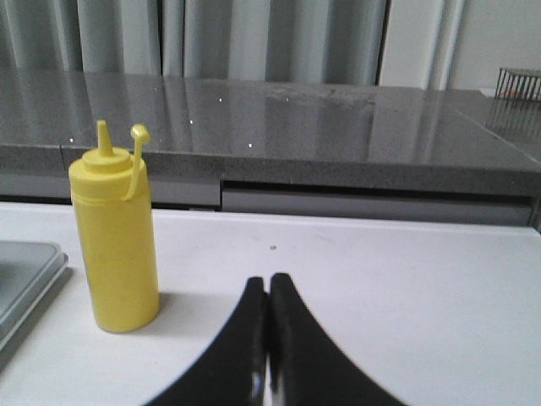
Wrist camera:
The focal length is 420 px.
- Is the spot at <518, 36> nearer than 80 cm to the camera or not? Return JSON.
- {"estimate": false}
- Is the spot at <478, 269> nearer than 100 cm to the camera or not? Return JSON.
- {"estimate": true}
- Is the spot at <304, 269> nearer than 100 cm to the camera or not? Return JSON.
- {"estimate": true}
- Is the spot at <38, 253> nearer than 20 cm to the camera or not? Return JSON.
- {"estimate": false}
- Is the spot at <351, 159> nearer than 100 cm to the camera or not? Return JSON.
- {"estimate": true}
